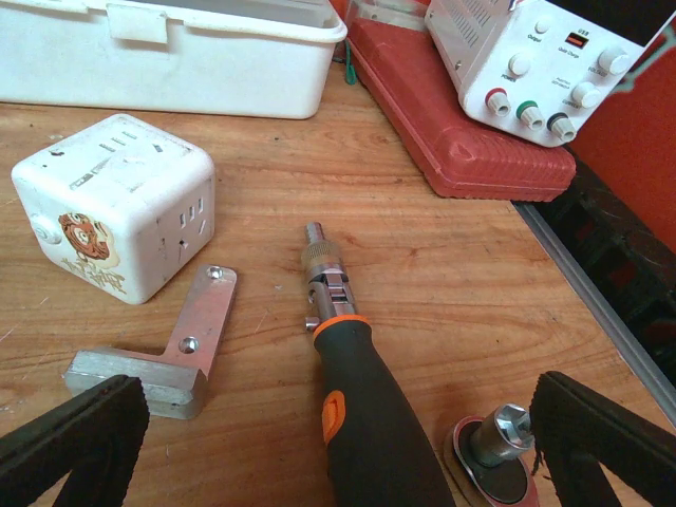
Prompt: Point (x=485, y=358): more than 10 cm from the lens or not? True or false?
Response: true

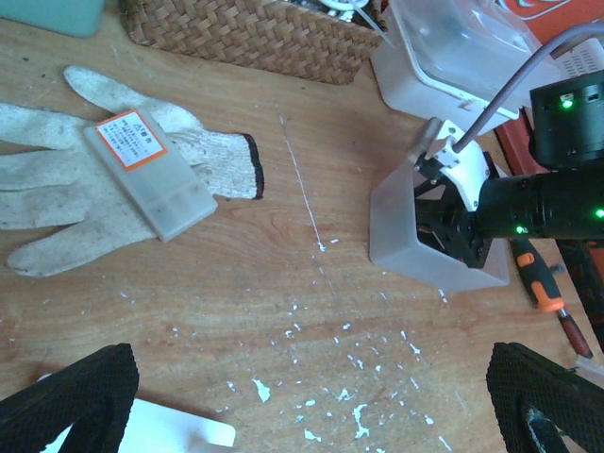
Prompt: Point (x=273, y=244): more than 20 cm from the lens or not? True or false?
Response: true

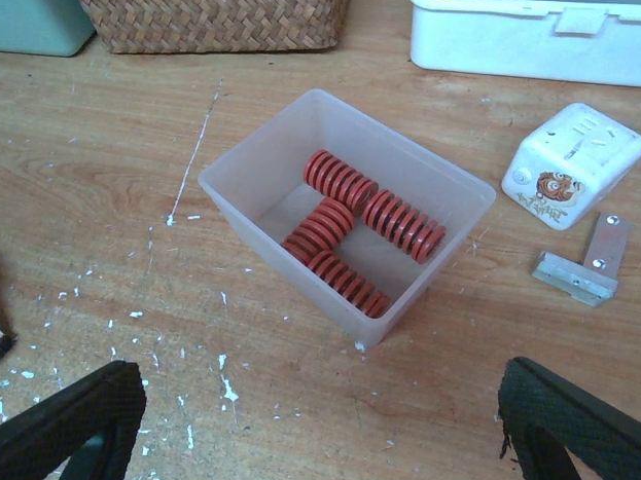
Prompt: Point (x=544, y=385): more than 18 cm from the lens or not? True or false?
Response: false

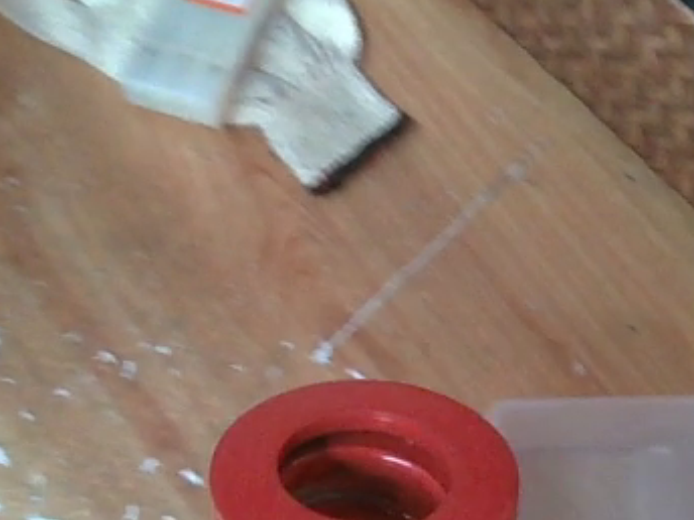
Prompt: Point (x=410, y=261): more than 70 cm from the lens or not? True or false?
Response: false

